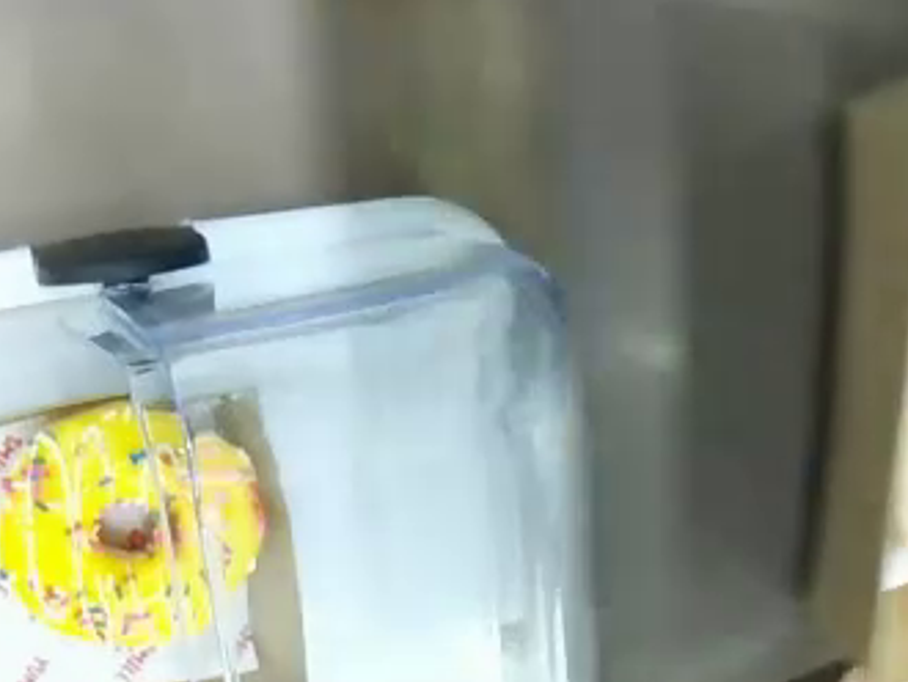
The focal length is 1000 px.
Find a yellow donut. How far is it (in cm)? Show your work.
Position in the image: (94, 556)
Edges: (2, 500), (256, 550)
Span in the image = sqrt((256 - 2)^2 + (550 - 500)^2) = 259 px
True span: about 9.2 cm
Distance = focal length * true span / span in the image = 1000 * 9.2 / 259 = 35.5 cm
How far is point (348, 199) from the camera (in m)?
0.370
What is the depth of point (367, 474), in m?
0.399
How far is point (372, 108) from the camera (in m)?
0.365
